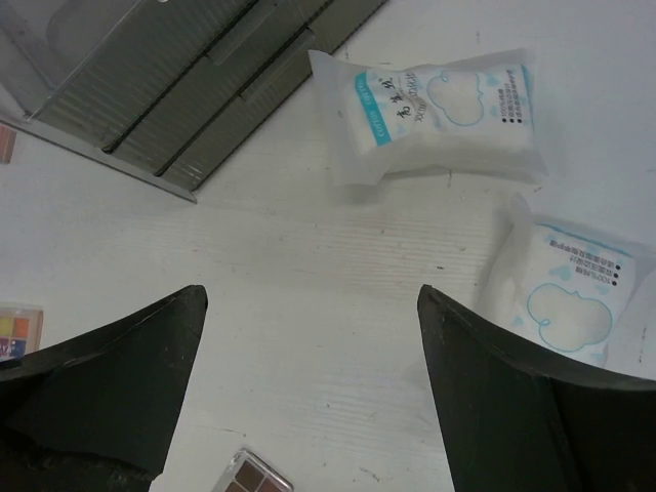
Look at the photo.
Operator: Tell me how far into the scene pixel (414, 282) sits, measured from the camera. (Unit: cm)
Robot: It's 30.6 cm away.
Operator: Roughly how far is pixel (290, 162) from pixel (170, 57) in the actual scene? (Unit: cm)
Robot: 13.2 cm
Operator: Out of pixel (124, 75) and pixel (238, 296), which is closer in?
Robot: Pixel (124, 75) is closer.
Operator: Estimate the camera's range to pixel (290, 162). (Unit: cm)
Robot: 33.5 cm.
